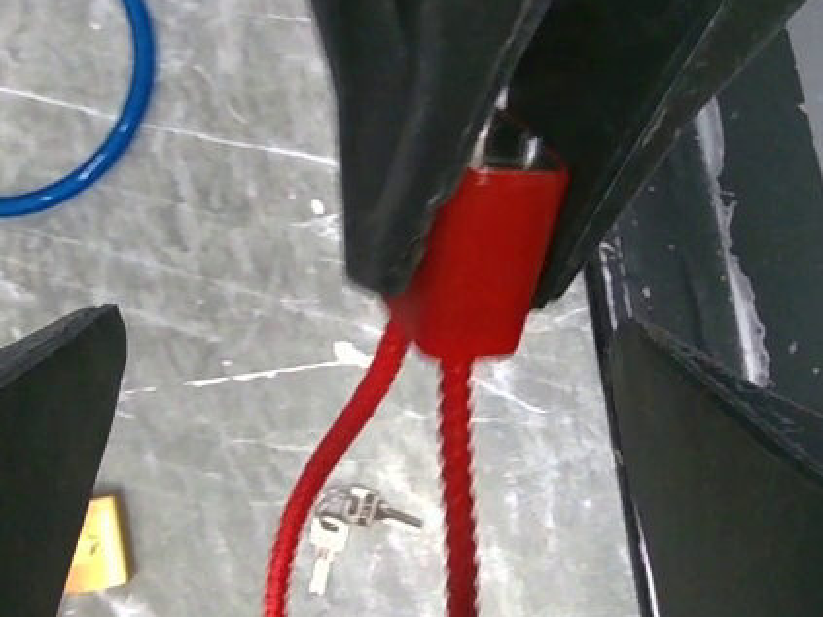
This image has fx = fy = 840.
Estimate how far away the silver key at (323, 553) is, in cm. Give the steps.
Actual span ≈ 3.9 cm
Endpoints: (314, 592), (333, 516)
Span in the image = √((333 − 314)² + (592 − 516)²) = 78 px
Depth = focal length × actual span / span in the image = 840 × 3.9 / 78 = 42.0 cm
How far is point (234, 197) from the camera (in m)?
0.464
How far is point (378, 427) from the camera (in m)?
0.438
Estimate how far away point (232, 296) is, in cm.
45.6
